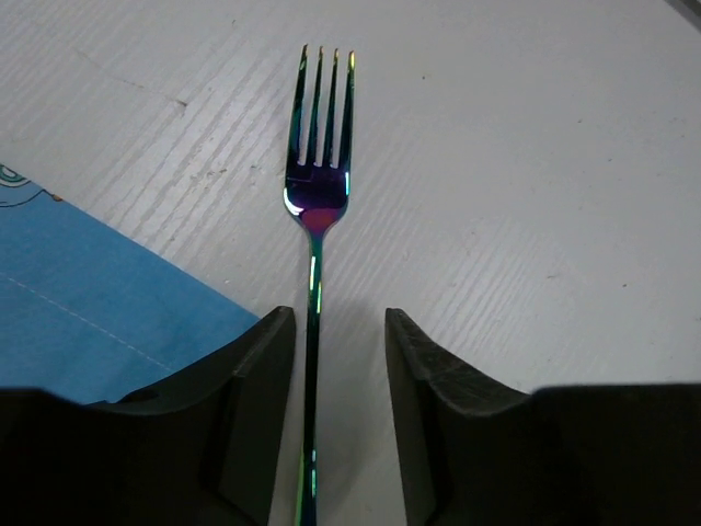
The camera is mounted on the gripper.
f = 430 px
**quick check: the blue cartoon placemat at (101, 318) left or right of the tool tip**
left

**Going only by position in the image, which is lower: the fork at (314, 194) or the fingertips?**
the fingertips

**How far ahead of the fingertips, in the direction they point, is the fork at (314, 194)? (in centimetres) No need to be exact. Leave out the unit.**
4

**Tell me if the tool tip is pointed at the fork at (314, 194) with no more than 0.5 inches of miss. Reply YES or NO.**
NO

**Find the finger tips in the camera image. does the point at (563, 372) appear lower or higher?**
lower

